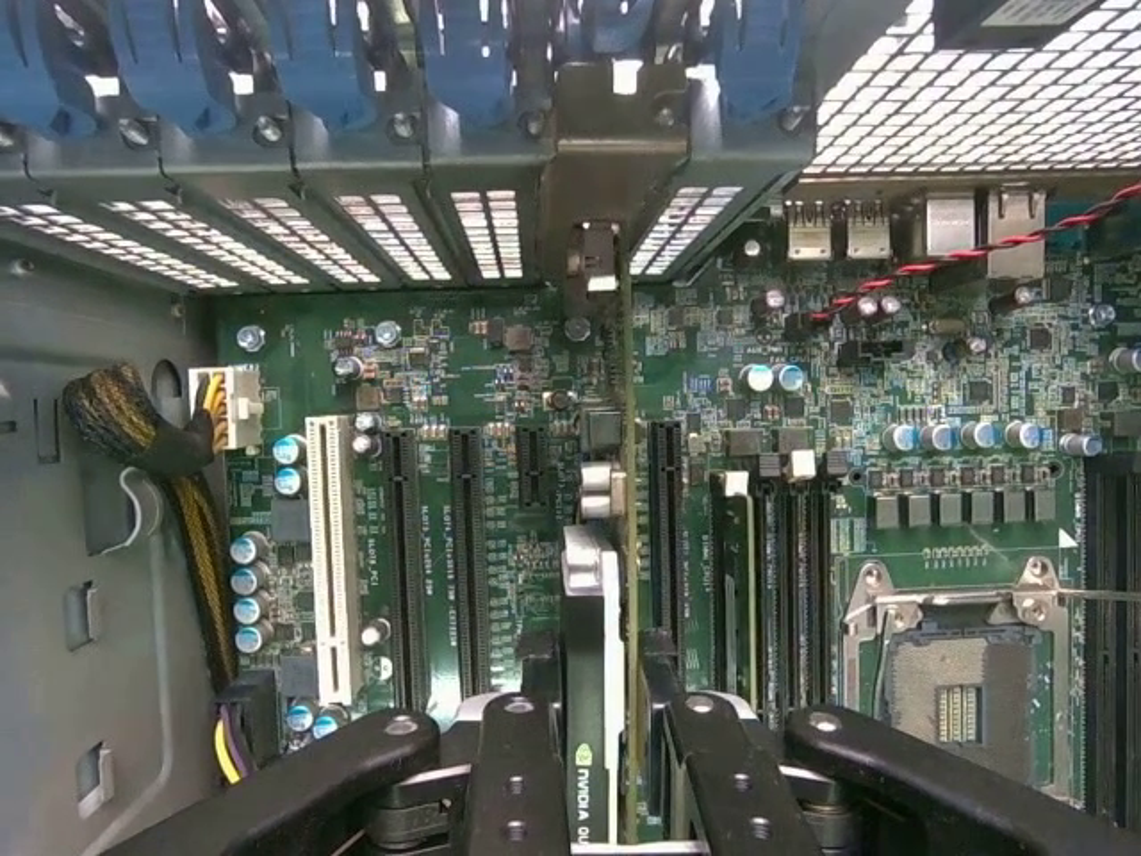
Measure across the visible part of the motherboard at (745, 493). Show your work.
Physical size ~ 27.8 cm
Endpoints: (227, 458), (1088, 517)
Apparent size = sqrt((1088 - 227)**2 + (517 - 458)**2) = 863 px
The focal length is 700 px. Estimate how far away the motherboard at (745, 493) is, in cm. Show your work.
Distance = focal length * physical size / apparent size = 700 * 27.8 / 863 = 22.5 cm
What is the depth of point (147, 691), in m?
0.18
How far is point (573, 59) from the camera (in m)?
0.11
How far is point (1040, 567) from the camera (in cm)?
22.9
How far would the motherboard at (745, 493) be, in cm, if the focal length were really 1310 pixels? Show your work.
Distance = focal length * physical size / apparent size = 1310 * 27.8 / 863 = 42.2 cm
